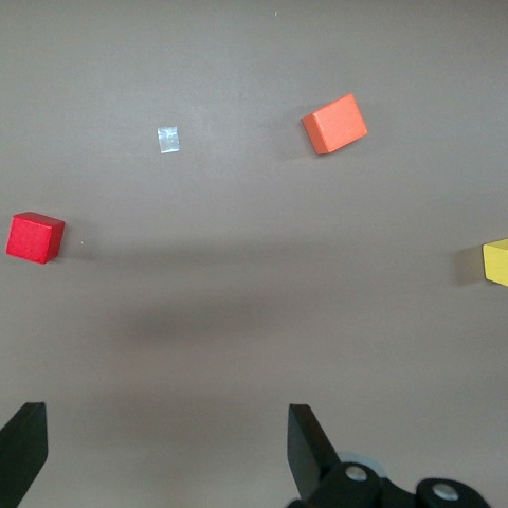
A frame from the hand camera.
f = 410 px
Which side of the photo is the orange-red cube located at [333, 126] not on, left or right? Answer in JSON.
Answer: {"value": "left"}
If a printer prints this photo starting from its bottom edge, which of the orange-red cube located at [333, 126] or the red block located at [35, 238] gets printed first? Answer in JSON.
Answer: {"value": "the red block"}
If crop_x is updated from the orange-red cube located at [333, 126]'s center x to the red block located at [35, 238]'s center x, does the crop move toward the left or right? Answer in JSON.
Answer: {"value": "left"}
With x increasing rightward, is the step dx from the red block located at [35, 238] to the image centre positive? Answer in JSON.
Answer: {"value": "yes"}
